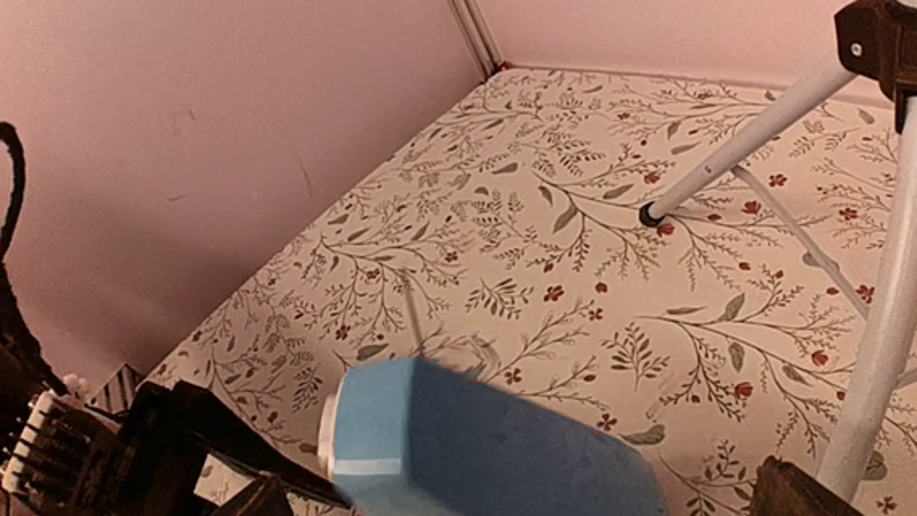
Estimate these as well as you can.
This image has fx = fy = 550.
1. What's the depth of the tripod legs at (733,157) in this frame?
About 26.7 cm
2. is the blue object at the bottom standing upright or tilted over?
It's tilted over, with its long side sloping down to the right.
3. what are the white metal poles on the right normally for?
They look like stand legs, used to hold something up steadily.
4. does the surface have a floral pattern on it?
Yes, it's printed with flowers, leaves and thin branches.
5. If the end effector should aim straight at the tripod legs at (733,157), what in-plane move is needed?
Right: 11.0 cm, up: 0.5 cm
